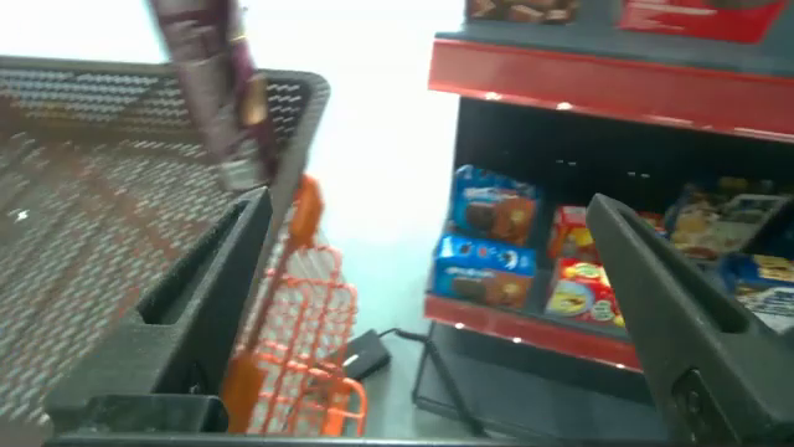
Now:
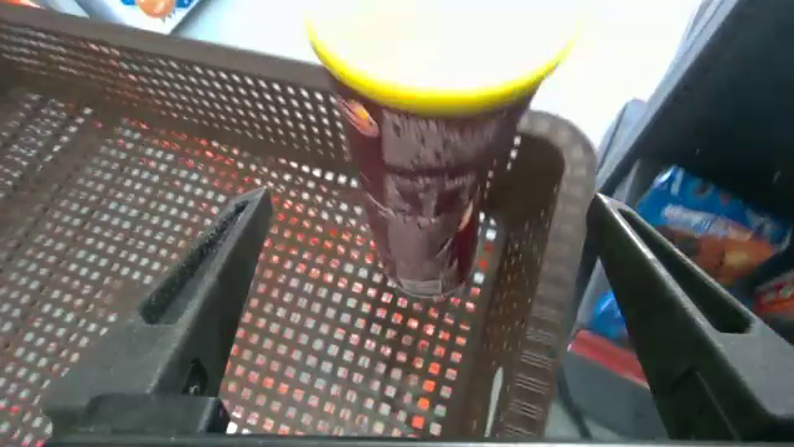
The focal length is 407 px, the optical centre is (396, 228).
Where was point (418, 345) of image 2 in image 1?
hidden
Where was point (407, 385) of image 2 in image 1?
hidden
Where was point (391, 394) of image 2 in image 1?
hidden
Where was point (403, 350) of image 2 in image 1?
hidden
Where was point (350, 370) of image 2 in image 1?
hidden
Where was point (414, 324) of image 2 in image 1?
hidden
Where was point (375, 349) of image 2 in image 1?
hidden
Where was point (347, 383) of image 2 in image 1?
hidden
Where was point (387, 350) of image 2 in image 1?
hidden
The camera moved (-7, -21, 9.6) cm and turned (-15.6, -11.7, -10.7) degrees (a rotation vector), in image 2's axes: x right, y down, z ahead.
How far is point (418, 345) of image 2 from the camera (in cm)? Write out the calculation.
Match in image 1: hidden, so can't triangulate
Estimated depth ≈ 28.6 cm
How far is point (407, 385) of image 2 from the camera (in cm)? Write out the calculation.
Match in image 1: hidden, so can't triangulate
Estimated depth ≈ 27.8 cm
